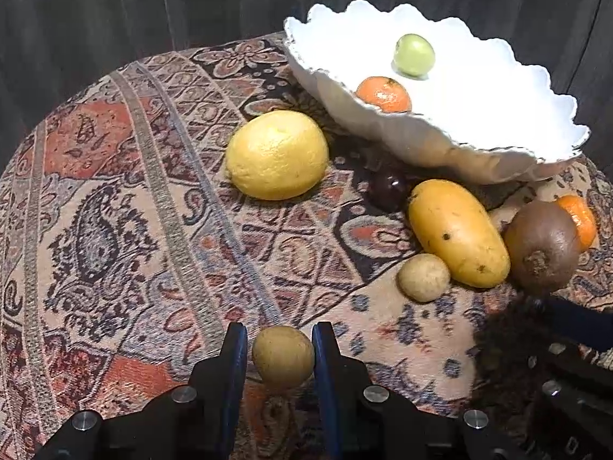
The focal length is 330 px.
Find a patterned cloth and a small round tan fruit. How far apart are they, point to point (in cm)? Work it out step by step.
Patterned cloth: pixel (110, 227), depth ≈ 19.6 cm
Small round tan fruit: pixel (283, 359), depth ≈ 10.3 cm
Difference across the image ≈ 12.1 cm
Depth difference = 19.6 - 10.3 = 9.3 cm
Straight-line distance = sqrt(difference across the image^2 + depth difference^2) = sqrt(12.1^2 + 9.3^2) = 15.3 cm
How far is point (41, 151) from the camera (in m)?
0.250
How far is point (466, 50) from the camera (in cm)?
29.6
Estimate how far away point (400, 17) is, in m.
0.305
